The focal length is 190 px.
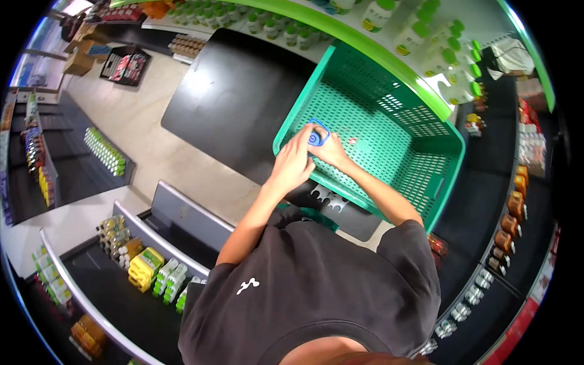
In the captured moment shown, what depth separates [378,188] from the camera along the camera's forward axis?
0.41 meters

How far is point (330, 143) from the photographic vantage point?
1.507 feet

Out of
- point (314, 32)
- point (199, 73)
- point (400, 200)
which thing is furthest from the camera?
point (199, 73)

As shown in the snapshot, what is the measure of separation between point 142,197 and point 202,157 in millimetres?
864

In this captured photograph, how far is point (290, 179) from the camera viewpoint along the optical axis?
417 millimetres

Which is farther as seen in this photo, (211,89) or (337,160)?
(211,89)

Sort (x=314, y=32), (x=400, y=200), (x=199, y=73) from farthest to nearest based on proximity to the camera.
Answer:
(x=199, y=73)
(x=314, y=32)
(x=400, y=200)

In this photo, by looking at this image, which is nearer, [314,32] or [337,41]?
[337,41]

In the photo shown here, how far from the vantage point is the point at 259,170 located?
2.656 feet

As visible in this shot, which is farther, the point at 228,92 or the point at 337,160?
the point at 228,92

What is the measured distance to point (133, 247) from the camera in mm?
831

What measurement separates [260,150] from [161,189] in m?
1.15

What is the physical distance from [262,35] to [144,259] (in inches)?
51.54

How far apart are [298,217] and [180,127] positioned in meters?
0.66

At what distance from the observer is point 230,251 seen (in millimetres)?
402

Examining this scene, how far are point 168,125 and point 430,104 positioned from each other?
1.06 meters

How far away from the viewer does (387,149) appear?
74.3 centimetres

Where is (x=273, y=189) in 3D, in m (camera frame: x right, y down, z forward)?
(-0.016, 0.018, 0.414)

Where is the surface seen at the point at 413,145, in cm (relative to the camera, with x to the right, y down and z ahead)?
(63.8, -16.9, 72.6)

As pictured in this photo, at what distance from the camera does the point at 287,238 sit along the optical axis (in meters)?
0.43

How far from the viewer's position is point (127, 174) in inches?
56.65

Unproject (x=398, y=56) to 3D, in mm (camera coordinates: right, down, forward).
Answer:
(306, -325, 335)

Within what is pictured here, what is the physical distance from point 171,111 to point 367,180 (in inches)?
34.80
